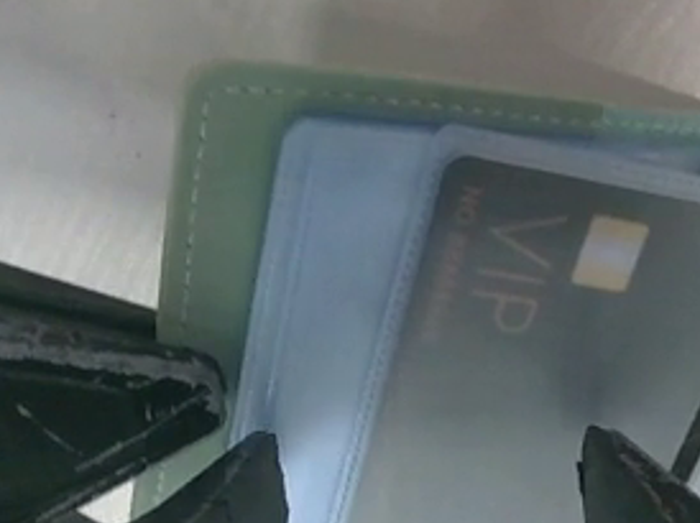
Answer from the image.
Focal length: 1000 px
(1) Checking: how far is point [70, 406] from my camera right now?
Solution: Approximately 13.5 cm.
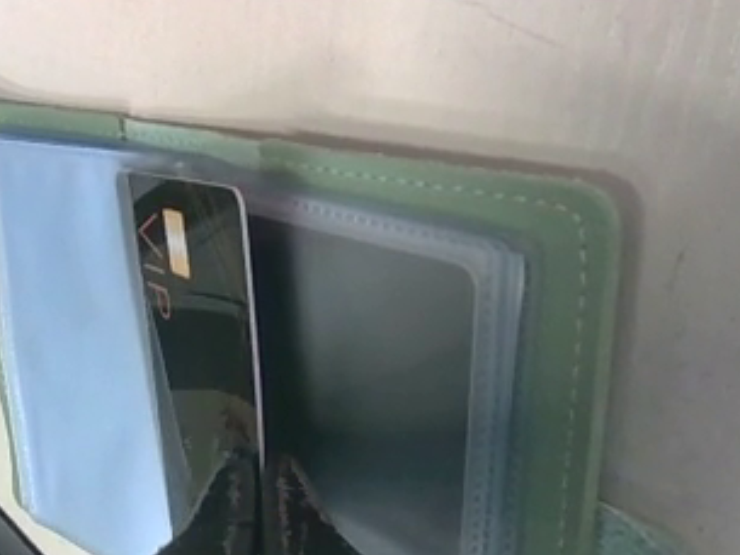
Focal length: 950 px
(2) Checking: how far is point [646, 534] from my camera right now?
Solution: Approximately 12.3 cm.
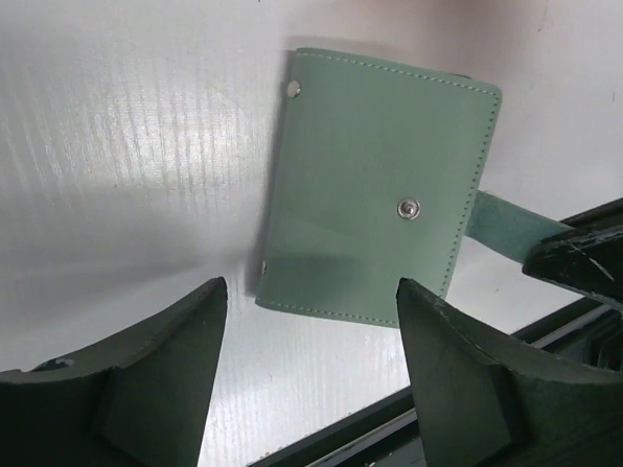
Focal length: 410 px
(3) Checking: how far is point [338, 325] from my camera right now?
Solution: Approximately 20.3 cm.
